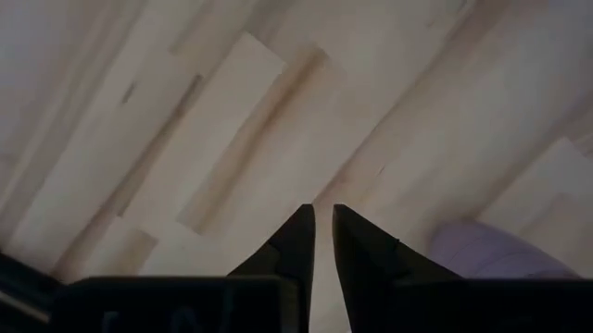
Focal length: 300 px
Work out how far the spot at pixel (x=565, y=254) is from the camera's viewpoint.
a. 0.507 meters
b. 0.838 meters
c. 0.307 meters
c.
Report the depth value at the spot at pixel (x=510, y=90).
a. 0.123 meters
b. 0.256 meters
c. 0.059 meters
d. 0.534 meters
b.
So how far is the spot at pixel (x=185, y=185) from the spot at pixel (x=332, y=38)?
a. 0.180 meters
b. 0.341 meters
a.
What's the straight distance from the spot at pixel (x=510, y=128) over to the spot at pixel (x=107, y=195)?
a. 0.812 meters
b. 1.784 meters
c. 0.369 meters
c.
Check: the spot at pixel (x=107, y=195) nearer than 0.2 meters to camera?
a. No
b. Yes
a.
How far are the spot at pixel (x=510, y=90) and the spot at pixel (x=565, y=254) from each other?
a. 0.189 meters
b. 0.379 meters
a.
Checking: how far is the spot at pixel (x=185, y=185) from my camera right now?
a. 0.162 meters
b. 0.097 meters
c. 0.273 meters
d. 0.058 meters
c.
